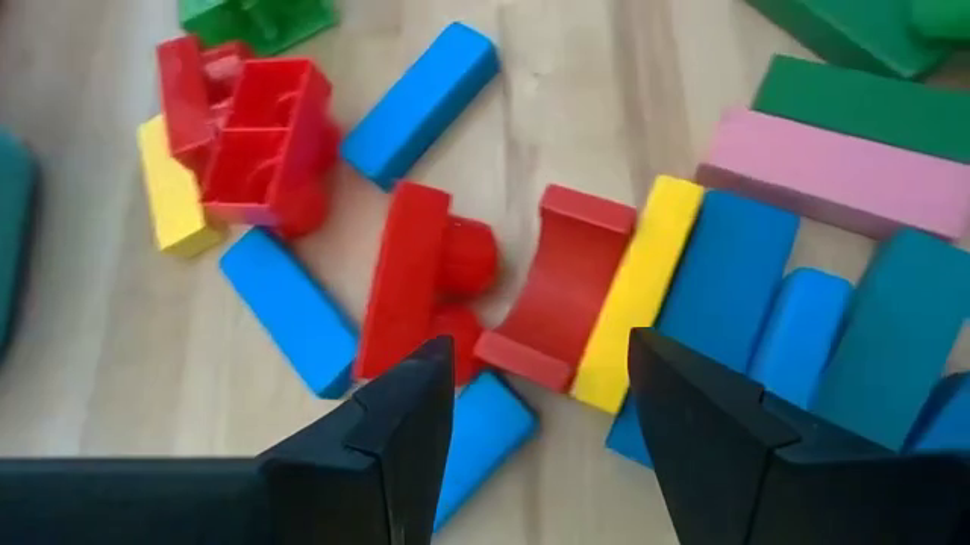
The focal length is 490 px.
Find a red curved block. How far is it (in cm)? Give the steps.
Position in the image: (534, 347)
Edge pixels: (519, 374), (592, 196)
Size in pixels = √((592 − 519)² + (374 − 196)²) = 192 px
Physical size ≈ 5.9 cm
Distance = focal length × physical size / size in pixels = 490 × 5.9 / 192 = 15.1 cm
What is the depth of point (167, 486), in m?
0.036
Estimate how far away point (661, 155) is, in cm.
18.2
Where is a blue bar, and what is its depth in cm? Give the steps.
Position in the image: (308, 326)
Edge pixels: (269, 332), (323, 291)
Size in pixels = √((323 − 269)² + (332 − 291)²) = 68 px
Physical size ≈ 2.5 cm
Distance = focal length × physical size / size in pixels = 490 × 2.5 / 68 = 18.0 cm
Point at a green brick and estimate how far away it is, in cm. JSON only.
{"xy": [904, 114], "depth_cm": 15.1}
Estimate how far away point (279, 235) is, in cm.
20.0
